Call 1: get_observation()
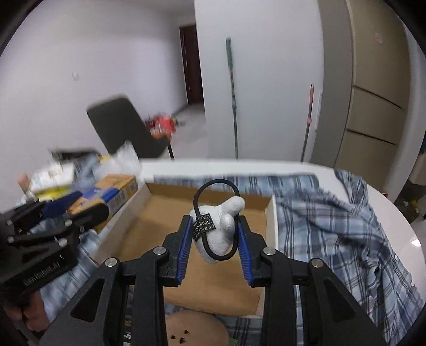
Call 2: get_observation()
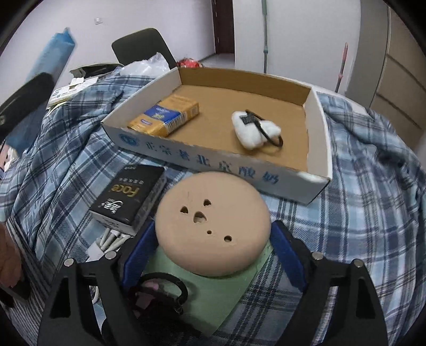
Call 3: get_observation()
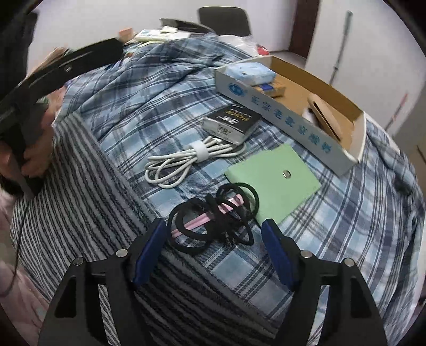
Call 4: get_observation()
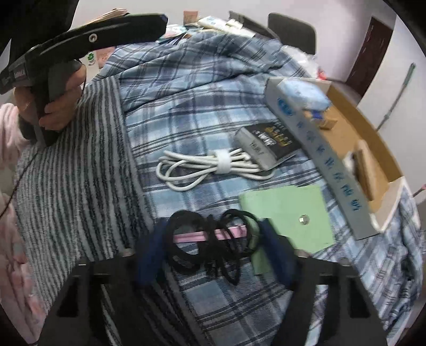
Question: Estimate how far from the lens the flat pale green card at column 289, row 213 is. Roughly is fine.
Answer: 0.14 meters

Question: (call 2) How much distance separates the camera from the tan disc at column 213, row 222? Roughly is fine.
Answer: 0.09 meters

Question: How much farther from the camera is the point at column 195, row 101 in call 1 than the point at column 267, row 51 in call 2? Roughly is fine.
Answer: 2.93 meters

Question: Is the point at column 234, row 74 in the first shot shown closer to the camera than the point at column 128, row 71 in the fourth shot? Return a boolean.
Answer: False

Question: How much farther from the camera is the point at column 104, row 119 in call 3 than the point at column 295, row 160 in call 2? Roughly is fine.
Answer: 0.06 meters

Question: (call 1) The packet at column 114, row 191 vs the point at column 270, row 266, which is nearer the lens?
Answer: The point at column 270, row 266

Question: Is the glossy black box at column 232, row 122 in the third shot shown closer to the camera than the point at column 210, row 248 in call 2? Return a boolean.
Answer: False

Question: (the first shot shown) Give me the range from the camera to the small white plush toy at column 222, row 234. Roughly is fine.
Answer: 0.11 meters

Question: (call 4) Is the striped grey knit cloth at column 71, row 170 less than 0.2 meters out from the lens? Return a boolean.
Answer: True

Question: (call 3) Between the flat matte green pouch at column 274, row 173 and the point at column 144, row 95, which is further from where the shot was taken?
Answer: The point at column 144, row 95

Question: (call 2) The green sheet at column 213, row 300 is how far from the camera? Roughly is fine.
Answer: 0.09 meters

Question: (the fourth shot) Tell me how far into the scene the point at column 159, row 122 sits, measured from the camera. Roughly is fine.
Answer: 0.19 meters

